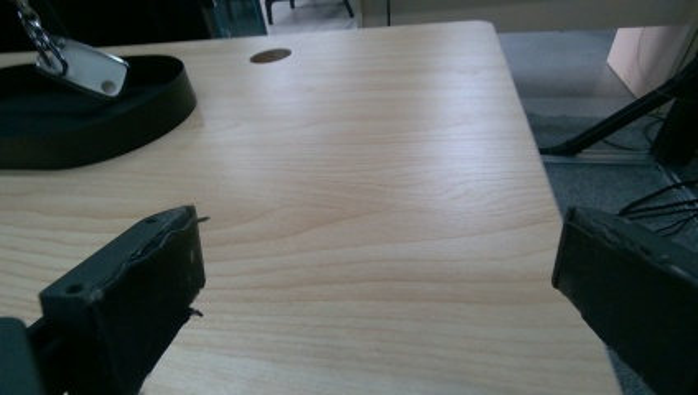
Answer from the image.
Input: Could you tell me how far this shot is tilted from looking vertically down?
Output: 50 degrees
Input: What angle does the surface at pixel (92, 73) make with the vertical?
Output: 19 degrees
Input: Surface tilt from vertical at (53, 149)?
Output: 2 degrees
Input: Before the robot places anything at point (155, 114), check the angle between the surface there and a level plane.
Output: 88 degrees
